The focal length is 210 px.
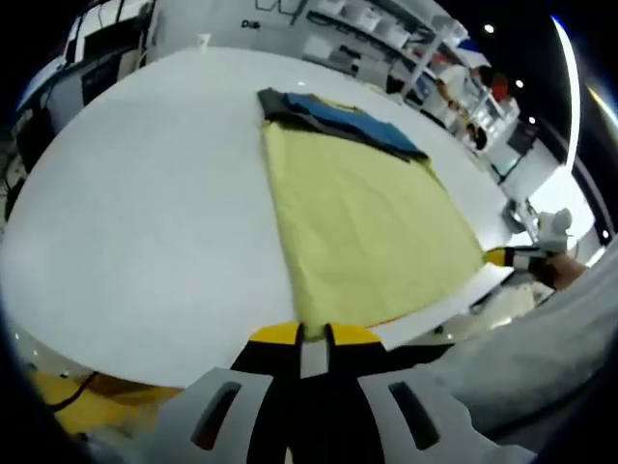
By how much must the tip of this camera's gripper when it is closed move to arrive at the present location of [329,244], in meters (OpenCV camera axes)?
(0.016, -0.041, 0.054)

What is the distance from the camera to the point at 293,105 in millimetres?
288

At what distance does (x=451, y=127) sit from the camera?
1296 millimetres

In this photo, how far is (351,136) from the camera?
12.31 inches

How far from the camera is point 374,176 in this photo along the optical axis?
27.1 cm

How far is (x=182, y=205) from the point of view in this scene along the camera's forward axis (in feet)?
0.475

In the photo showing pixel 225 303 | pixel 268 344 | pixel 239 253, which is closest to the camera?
pixel 268 344

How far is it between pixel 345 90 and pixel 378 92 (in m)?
0.454

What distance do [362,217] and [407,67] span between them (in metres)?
3.400

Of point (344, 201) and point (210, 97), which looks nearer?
point (344, 201)

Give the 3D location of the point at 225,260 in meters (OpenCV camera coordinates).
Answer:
(-0.063, 0.020, 0.136)

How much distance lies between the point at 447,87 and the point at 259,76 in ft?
4.981

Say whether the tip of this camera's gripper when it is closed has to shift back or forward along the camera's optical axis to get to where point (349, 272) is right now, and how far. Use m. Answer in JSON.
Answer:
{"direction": "forward", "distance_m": 0.045}

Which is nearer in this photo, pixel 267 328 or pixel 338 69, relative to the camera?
pixel 267 328

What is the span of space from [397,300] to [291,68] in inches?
30.54

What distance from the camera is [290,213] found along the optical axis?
0.182 m

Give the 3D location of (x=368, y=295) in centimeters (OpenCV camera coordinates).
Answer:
(4.6, 5.3, 16.4)

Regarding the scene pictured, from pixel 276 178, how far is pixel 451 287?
0.245m

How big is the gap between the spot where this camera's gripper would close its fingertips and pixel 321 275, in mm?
38

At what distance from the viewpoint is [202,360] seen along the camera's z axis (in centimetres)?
9.4

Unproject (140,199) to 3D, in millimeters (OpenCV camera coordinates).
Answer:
(-151, -29, 130)

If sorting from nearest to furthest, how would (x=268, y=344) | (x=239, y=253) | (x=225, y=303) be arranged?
1. (x=268, y=344)
2. (x=225, y=303)
3. (x=239, y=253)

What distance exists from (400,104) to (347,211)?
3.546ft

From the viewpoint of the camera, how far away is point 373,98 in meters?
0.685

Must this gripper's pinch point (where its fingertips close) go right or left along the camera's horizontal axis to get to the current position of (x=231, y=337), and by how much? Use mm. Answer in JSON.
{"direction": "left", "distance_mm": 49}

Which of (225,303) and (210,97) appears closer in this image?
(225,303)

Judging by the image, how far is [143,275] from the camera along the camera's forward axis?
0.104 meters
